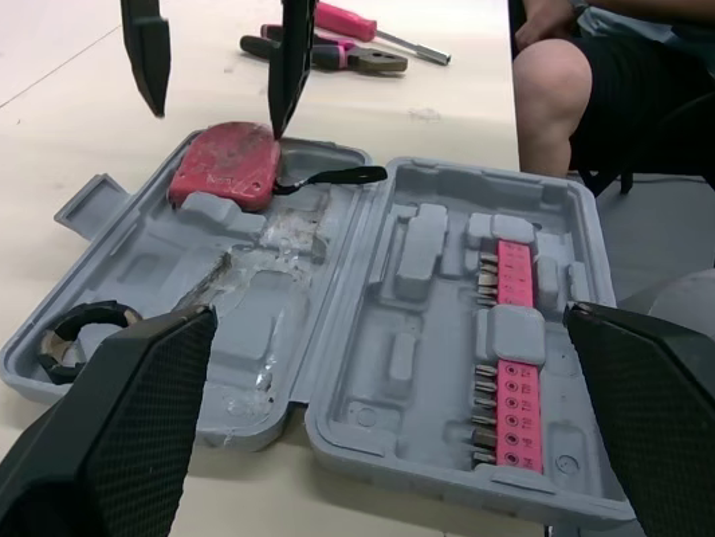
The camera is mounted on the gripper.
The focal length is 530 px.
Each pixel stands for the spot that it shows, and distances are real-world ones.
**Measure the straight-line distance from point column 211, row 167 to point column 447, row 163.**
Approx. 13.9 centimeters

**Determine whether point column 244, row 505 or point column 333, row 165 is closer to the camera.**
Point column 244, row 505

**From point column 333, row 165, how far is point column 74, row 312?**
Approx. 17.0 centimeters

**What's the range from the camera to point column 549, row 254?**
Approx. 27.4 centimeters

**In this image, is point column 211, row 167 over 60 centimeters away from the camera?**
No

**distance from camera to point column 447, row 163?**
Approx. 31.6 centimeters

**Of point column 157, row 255 and point column 74, row 312, which lies nearer to the camera?**
Point column 74, row 312

